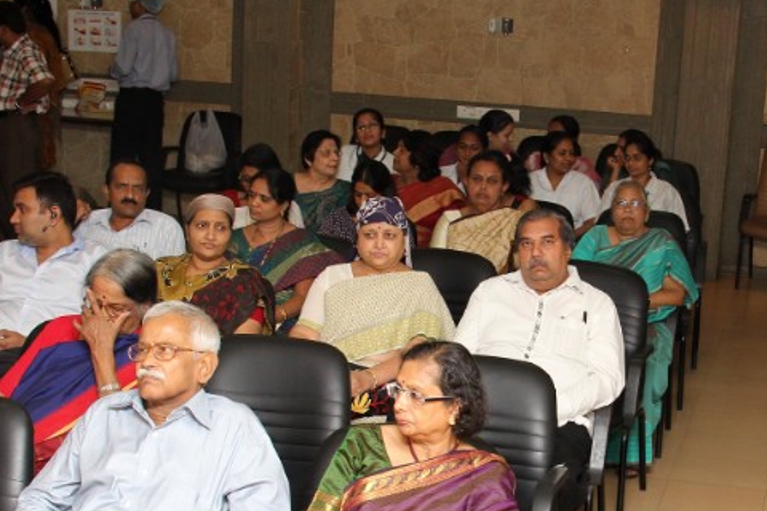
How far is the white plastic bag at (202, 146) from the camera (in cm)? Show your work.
Endpoints: (204, 109), (204, 175)
Physical size ~ 40.7 cm
Size in the image = 175 - 109 = 66 px
Focal length ~ 1480 px
Distance from the camera = focal length * physical size / size in the image = 1480 * 40.7 / 66 = 912.7 cm
